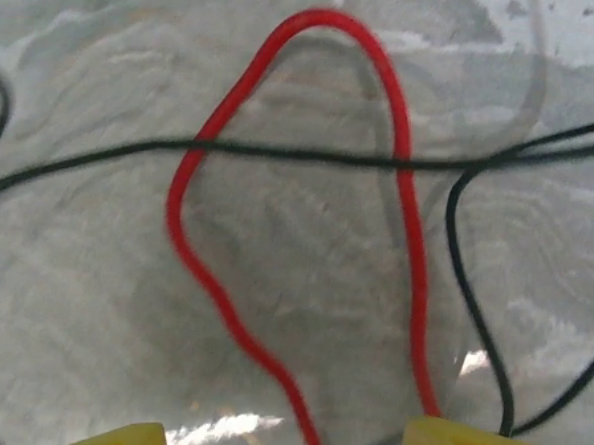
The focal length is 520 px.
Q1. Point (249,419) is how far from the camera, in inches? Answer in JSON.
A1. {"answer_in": 4.3}

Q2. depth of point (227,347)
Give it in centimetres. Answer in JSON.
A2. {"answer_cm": 10.7}

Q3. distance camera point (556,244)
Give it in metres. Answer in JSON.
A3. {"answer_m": 0.104}

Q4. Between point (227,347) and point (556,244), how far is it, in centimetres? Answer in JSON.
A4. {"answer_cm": 6.9}

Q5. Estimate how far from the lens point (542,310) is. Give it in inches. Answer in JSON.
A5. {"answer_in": 4.2}

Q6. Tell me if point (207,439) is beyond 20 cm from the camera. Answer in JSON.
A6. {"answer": false}

